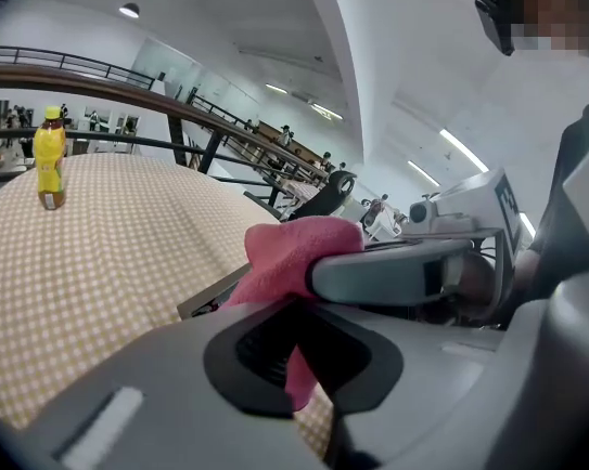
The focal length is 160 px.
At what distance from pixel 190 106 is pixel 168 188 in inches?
19.90

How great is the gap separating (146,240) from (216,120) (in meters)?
0.79

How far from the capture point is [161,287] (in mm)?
244

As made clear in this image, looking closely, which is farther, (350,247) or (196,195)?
(196,195)

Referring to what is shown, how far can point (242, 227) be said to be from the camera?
524mm

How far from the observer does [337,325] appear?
0.07 m

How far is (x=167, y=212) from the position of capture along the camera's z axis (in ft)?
1.20

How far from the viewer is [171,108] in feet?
1.62

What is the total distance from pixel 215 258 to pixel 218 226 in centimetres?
12.5

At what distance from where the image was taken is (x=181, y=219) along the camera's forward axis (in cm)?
38.2

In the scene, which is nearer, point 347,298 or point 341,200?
point 347,298

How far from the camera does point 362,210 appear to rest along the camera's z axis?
161.7cm

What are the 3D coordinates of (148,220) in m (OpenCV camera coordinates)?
(-0.344, -0.027, 0.310)

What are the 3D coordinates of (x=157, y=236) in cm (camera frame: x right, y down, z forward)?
(-30.2, 1.0, 30.3)

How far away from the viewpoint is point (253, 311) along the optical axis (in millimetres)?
85

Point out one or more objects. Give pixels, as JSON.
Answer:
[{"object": "cloth", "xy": [294, 258]}]

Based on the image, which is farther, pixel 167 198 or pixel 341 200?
pixel 341 200

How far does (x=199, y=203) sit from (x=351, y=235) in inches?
20.32
